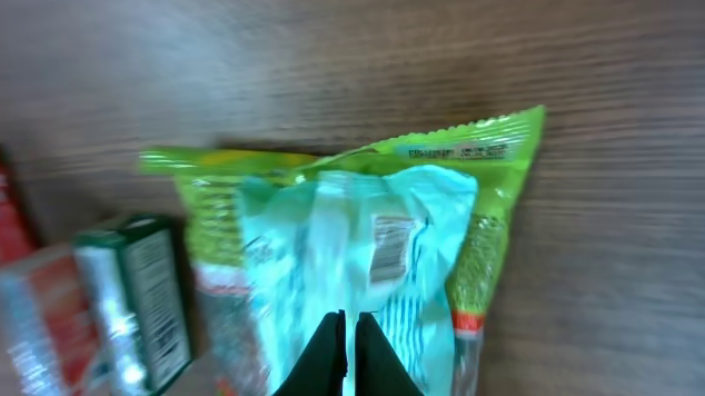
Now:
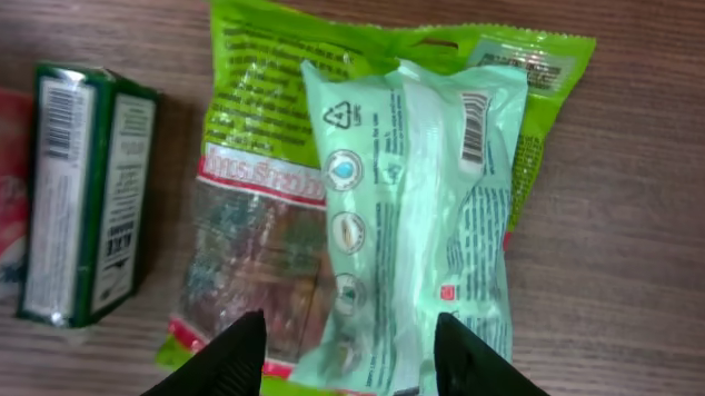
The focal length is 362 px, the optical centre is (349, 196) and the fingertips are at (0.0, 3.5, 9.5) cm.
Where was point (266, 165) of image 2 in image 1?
[241, 274]
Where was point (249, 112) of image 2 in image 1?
[220, 237]
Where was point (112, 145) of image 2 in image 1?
[134, 280]
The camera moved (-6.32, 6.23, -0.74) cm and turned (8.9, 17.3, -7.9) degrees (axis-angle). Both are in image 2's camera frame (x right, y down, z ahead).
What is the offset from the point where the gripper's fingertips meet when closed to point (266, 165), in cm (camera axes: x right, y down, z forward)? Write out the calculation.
Match in image 1: (241, 274)
Lens distortion: small
Without the rotation = (241, 274) rotated by (-8.9, -17.3, 7.9) degrees = (79, 326)
Parallax in x = 79 - 266 = -187 px
Pixels from centre = 79 - 349 = -270 px
Depth = (focal length × move right - pixels from centre × move ahead) / parallax = (362 × (-6.32) - (-270) × (-0.74)) / (-187) = (-2287.84 - 199.8) / (-187) = -2487.64 / (-187) = 13.3 cm
Right of the camera = (x - centre x) × depth / focal length = (266 - 349) × 13.3 / 362 = -3.0 cm
Down from the camera = (y - centre y) × depth / focal length = (165 - 196) × 13.3 / 362 = -1.1 cm
Offset = (right, down, depth) - fingertips = (-3.0, -1.1, 13.3) - (0.0, 3.5, 9.5) = (-3.0, -4.6, 3.8) cm
Would closing now pinch that exact spot? no
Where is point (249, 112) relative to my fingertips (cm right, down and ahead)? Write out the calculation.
Match in image 1: (220, 237)
Lens distortion: small
Without the rotation = (220, 237) rotated by (-8.9, -17.3, 7.9) degrees = (60, 278)
Parallax in x = 60 - 249 = -189 px
Pixels from centre = 60 - 349 = -289 px
Depth = (focal length × move right - pixels from centre × move ahead) / parallax = (362 × (-6.32) - (-289) × (-0.74)) / (-189) = (-2287.84 - 213.86) / (-189) = -2501.7 / (-189) = 13.2 cm
Right of the camera = (x - centre x) × depth / focal length = (249 - 349) × 13.2 / 362 = -3.6 cm
Down from the camera = (y - centre y) × depth / focal length = (112 - 196) × 13.2 / 362 = -3.1 cm
Offset = (right, down, depth) - fingertips = (-3.6, -3.1, 13.2) - (0.0, 3.5, 9.5) = (-3.6, -6.6, 3.7) cm
Would closing now pinch that exact spot? no
